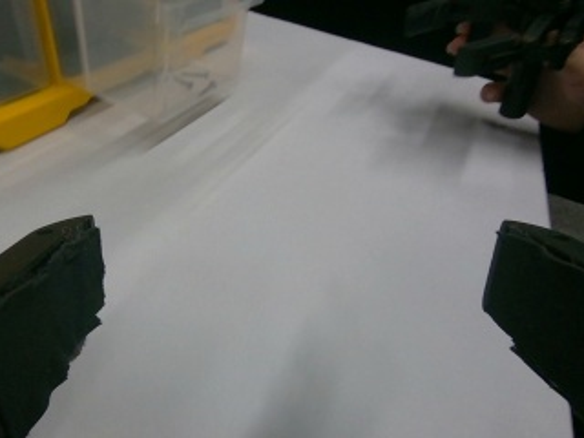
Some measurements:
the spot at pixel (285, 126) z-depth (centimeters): 35.2
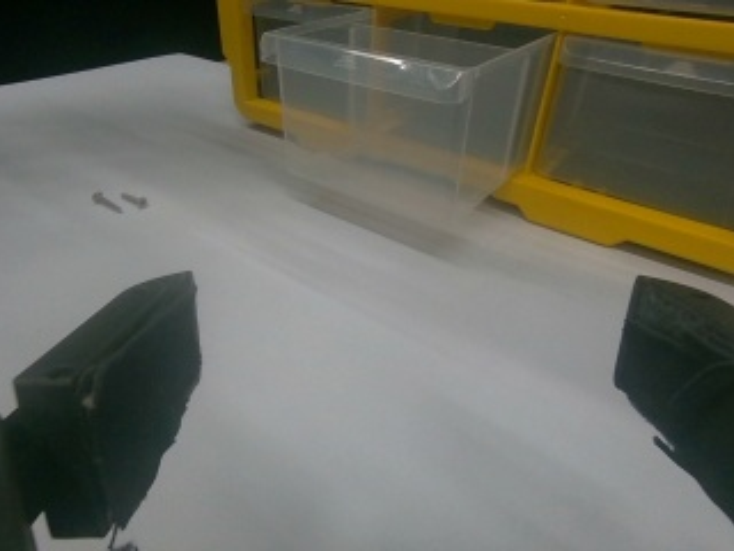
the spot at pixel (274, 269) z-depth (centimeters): 26.0
